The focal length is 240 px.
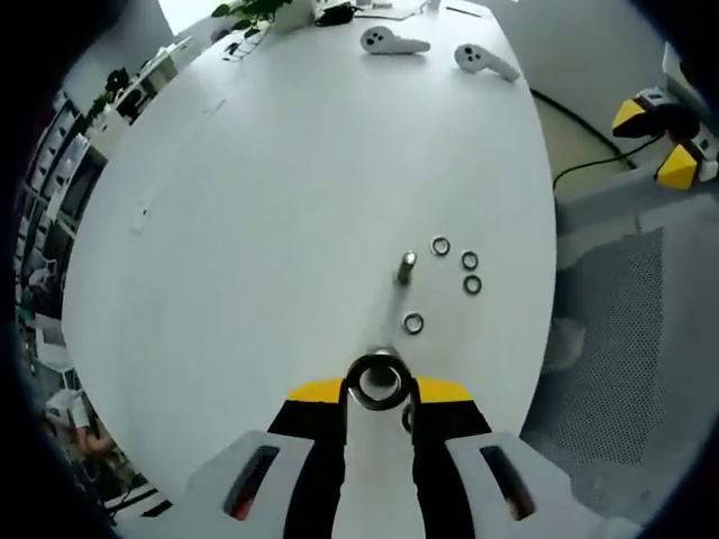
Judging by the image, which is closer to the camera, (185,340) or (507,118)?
(185,340)

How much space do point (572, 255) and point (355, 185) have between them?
0.271m

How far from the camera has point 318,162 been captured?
0.817ft

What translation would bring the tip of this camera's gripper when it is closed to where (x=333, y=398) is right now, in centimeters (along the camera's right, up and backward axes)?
(-1.4, 0.2, 4.0)

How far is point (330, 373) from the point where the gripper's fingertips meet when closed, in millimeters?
90

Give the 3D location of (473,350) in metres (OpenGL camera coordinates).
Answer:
(0.091, -0.071, -0.199)

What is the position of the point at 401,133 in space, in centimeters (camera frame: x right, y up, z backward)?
(3.3, 17.5, -25.7)

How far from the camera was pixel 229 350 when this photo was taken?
20.2 centimetres

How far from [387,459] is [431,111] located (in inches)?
16.51

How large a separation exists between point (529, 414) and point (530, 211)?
23.3 cm

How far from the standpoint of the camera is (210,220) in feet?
0.778

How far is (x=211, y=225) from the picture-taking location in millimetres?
236

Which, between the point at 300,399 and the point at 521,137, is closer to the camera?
the point at 300,399

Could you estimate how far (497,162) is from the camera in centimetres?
24.6

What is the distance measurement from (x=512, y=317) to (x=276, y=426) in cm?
22.0

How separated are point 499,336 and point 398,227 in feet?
0.475

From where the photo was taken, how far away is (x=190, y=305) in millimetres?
213

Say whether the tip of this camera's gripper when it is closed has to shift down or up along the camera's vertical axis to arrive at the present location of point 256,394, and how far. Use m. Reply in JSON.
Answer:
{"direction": "down", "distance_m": 0.068}

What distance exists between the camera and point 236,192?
245mm

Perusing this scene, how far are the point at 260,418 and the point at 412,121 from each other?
1.273 ft

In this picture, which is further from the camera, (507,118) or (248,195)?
(507,118)

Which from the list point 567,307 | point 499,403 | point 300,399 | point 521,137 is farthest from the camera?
point 521,137

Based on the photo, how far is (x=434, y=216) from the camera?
22.9 cm

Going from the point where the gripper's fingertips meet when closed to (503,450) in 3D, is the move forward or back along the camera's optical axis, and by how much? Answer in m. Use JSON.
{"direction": "back", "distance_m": 0.077}

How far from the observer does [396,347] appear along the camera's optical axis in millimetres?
202

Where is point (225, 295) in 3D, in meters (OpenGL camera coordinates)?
(-0.157, -0.023, -0.215)

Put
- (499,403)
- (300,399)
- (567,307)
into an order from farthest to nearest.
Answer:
(567,307), (499,403), (300,399)
